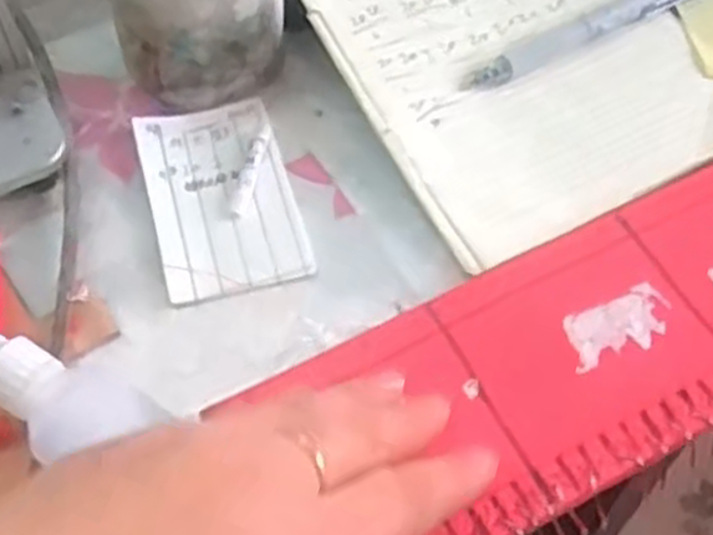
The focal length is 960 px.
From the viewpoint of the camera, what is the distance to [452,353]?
0.319 m

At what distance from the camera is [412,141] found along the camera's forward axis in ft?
1.208

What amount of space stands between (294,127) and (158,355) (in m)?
0.110

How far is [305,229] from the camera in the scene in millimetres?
360

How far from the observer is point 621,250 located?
13.50 inches

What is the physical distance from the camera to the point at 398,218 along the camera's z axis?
1.193ft

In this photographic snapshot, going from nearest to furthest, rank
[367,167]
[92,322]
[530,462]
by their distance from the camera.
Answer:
[530,462], [92,322], [367,167]

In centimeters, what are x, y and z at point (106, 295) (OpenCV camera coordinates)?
(-9.0, 1.0, 34.4)

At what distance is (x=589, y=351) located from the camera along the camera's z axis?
0.322 metres

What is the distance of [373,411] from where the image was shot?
28.7cm

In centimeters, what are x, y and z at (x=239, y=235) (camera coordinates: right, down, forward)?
(-4.4, -1.2, 35.8)

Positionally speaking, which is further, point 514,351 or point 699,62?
point 699,62

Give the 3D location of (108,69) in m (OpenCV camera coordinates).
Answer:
(-0.106, -0.085, 0.407)

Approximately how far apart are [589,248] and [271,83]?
0.482 feet

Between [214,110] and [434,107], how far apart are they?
0.090m

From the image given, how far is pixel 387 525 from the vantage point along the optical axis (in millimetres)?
244

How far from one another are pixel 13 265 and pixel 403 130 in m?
0.156

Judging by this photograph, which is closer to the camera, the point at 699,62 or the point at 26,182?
the point at 26,182

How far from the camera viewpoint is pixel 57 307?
1.114ft

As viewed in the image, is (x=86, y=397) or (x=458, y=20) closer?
(x=86, y=397)

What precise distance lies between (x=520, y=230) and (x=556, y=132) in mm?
49

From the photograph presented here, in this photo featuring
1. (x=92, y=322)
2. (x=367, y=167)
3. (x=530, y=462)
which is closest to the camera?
(x=530, y=462)

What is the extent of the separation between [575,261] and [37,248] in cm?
19.7
